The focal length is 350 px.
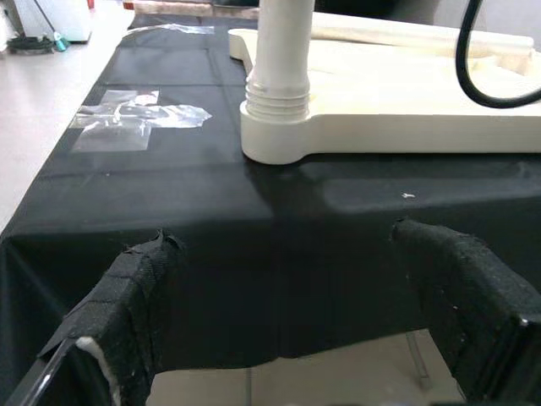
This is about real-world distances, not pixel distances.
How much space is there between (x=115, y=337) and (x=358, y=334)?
254mm

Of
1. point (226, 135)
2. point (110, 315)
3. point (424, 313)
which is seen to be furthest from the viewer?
point (226, 135)

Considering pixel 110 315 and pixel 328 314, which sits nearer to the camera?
pixel 110 315

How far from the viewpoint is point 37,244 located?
0.201 metres

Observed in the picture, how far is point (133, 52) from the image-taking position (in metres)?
0.542

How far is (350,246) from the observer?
0.240 meters

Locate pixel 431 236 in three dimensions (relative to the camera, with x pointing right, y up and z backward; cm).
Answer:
(4.1, -0.8, -8.5)

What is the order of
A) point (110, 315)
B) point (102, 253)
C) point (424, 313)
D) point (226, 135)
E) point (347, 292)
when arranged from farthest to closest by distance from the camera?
1. point (226, 135)
2. point (347, 292)
3. point (102, 253)
4. point (424, 313)
5. point (110, 315)

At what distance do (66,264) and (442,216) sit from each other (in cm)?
25.3

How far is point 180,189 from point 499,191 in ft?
0.790

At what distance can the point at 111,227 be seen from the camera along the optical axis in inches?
8.17

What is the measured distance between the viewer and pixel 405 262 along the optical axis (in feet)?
0.323

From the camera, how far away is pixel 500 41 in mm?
499

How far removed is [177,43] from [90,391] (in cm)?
64.2

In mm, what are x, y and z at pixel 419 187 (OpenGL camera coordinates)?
(116, 12, -261)

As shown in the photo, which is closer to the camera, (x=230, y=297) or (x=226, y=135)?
(x=230, y=297)

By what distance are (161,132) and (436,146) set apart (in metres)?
0.248

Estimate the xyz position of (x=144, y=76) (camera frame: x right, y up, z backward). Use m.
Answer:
(-0.162, 0.165, -0.443)

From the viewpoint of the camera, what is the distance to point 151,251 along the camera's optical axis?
87 mm

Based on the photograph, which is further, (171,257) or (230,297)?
(230,297)

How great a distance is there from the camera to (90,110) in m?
0.345

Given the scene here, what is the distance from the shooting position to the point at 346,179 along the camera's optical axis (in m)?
0.266
